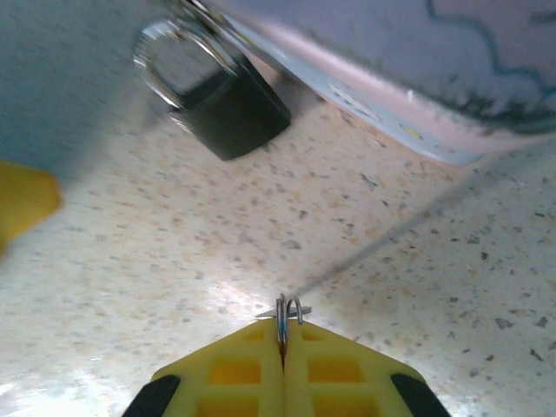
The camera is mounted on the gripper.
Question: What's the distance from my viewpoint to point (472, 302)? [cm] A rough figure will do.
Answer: 11 cm.

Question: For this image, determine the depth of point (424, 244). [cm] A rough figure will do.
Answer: 11 cm.

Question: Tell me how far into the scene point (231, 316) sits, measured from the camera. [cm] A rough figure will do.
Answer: 14 cm.

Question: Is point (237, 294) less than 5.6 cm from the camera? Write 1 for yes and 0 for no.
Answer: 0

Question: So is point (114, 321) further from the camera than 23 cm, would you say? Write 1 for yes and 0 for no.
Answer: 0

